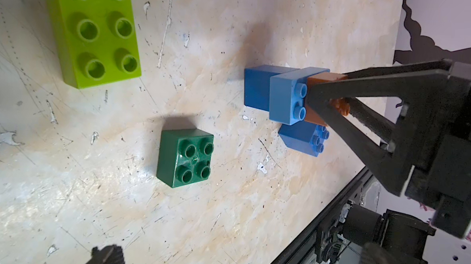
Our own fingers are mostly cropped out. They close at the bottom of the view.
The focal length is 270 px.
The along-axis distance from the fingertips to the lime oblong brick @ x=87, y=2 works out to 61mm.
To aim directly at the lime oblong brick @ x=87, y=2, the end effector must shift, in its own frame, up.
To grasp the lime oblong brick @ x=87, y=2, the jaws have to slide left.
